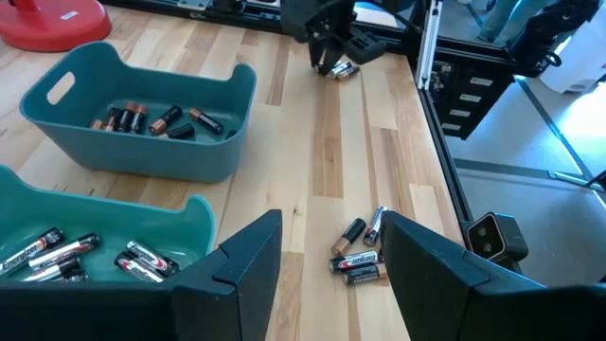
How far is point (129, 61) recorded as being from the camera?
0.468m

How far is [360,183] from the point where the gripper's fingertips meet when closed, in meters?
0.281

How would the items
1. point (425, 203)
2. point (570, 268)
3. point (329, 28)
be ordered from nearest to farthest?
point (425, 203), point (329, 28), point (570, 268)

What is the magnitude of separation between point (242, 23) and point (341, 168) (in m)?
0.375

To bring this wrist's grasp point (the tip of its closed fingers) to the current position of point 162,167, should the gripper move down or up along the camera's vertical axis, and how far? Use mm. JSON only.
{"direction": "up", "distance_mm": 26}

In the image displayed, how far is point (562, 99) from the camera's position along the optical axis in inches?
92.14

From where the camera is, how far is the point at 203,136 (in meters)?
0.388

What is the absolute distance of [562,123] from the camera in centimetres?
211.9

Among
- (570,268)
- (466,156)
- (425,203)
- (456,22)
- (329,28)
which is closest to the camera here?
(425,203)

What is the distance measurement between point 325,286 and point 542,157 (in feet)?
6.885

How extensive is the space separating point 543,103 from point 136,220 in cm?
280.4

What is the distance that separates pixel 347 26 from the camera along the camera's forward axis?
0.433m

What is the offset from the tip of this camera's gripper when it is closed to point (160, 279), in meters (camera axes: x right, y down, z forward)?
(-0.137, 0.073, 0.155)

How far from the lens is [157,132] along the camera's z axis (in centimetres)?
37.3

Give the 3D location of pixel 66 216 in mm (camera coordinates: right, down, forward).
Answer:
(-222, 39, 281)

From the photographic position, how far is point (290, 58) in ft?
1.784

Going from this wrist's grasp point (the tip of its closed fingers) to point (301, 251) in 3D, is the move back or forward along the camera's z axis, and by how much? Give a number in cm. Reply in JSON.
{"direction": "forward", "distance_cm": 20.4}

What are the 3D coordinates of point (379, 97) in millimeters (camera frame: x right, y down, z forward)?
(122, -128, 509)

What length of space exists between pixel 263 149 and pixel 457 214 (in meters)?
0.255

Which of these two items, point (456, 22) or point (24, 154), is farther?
point (456, 22)

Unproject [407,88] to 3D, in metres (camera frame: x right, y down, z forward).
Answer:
(0.179, -0.151, 0.540)

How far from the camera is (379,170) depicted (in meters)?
0.403

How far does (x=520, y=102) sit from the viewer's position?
2.218 m

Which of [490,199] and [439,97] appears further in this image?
[490,199]

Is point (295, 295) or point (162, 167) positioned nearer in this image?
point (295, 295)

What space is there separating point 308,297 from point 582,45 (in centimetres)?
289.6

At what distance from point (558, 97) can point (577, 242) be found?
1437 millimetres
